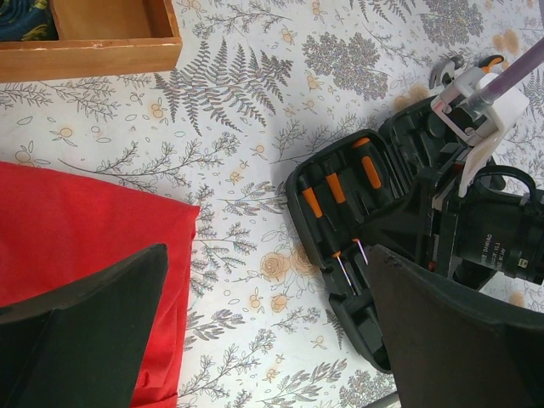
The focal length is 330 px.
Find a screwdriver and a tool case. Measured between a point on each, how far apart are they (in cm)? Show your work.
Screwdriver: pixel (325, 229), depth: about 34.2 cm
Tool case: pixel (406, 144), depth: about 40.0 cm
Gap in the image plane: about 14.6 cm
Depth gap = 40.0 - 34.2 = 5.8 cm
Straight-line distance = sqrt(gap in the image plane^2 + depth gap^2) = sqrt(14.6^2 + 5.8^2) = 15.7 cm
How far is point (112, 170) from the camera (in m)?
0.29
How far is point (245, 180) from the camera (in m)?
0.34
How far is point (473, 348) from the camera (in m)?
0.07
